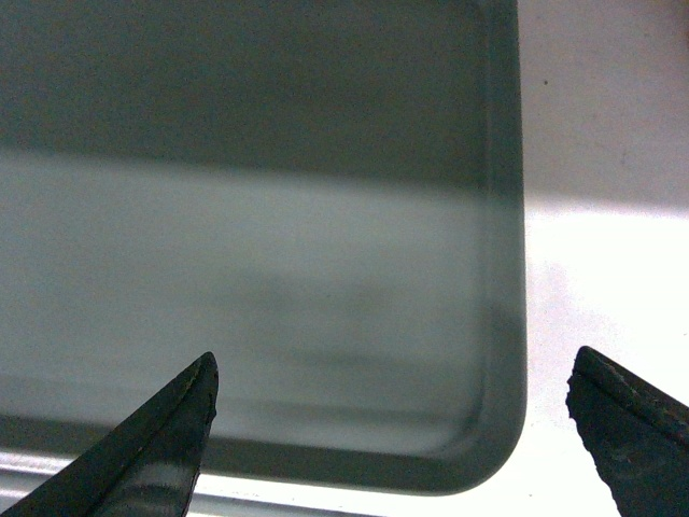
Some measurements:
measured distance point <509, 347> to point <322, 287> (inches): 2.9
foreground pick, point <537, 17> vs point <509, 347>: point <509, 347>
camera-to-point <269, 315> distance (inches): 6.5
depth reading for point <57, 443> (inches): 6.0
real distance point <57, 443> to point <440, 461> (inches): 5.3
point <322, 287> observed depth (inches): 6.7
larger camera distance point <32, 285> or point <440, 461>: point <32, 285>
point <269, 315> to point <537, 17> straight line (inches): 7.6
